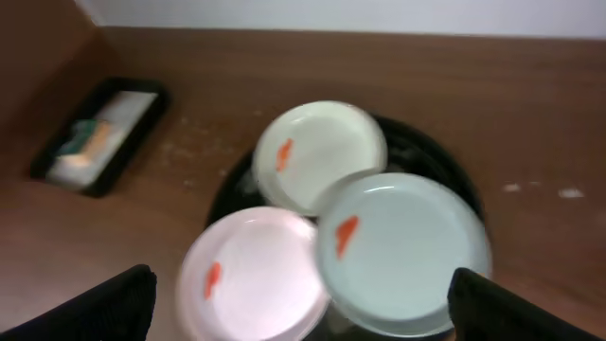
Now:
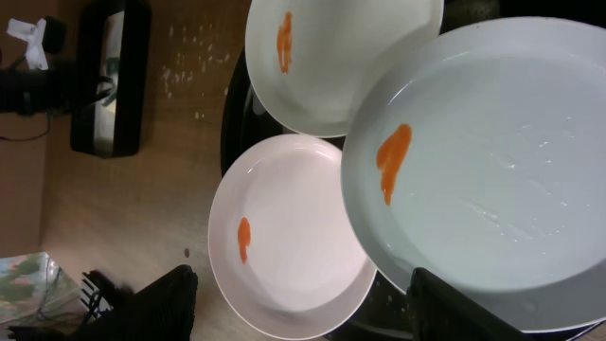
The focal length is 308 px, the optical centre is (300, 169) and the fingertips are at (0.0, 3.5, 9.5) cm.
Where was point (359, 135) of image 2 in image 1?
[327, 217]
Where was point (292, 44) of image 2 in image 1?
[289, 156]
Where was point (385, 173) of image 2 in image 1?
[340, 242]
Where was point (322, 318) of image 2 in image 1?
out of view
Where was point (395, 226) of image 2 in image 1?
[341, 277]
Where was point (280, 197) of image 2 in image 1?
[253, 251]
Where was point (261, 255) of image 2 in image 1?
[225, 294]
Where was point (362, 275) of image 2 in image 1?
[307, 317]
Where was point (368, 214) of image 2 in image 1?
[326, 266]
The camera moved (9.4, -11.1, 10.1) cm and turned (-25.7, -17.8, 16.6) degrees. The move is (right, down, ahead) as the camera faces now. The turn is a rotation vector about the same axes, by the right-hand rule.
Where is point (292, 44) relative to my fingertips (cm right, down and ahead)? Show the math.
In image 1: (289, 156)
Lens distortion: small
With the camera's turn undone = (289, 156) rotated by (25.7, 17.8, -16.6) degrees = (366, -9)
Parallax in x = 366 - 292 = 74 px
Pixels from centre = 366 - 300 = 66 px
Depth = (focal length * move right - pixels from centre * move ahead) / parallax = (308 * 9.4 - 66 * 10.1) / 74 = (2895.2 - 666.6) / 74 = 2228.6 / 74 = 30.1 cm
Right of the camera = (x - centre x) * depth / focal length = (292 - 300) * 30.1 / 308 = -0.8 cm
Down from the camera = (y - centre y) * depth / focal length = (44 - 169) * 30.1 / 308 = -12.2 cm
From the fingertips = (right, down, depth) - fingertips = (-0.8, -12.2, 30.1) - (0.0, 3.5, 9.5) = (-0.8, -15.7, 20.6) cm
Between the fingers? no
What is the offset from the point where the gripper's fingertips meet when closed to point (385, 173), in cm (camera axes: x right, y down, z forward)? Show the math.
In image 1: (340, 242)
Lens distortion: small
With the camera's turn undone = (340, 242) rotated by (25.7, 17.8, -16.6) degrees = (446, 71)
Parallax in y = 71 - 173 = -102 px
Pixels from centre = 71 - 169 = -98 px
Depth = (focal length * move down - pixels from centre * move ahead) / parallax = (308 * (-11.1) - (-98) * 10.1) / (-102) = (-3418.8 - (-989.8)) / (-102) = -2429 / (-102) = 23.8 cm
Right of the camera = (x - centre x) * depth / focal length = (385 - 300) * 23.8 / 308 = 6.6 cm
Down from the camera = (y - centre y) * depth / focal length = (173 - 169) * 23.8 / 308 = 0.3 cm
From the fingertips = (right, down, depth) - fingertips = (6.6, 0.3, 23.8) - (0.0, 3.5, 9.5) = (6.6, -3.2, 14.3) cm
Between the fingers? no
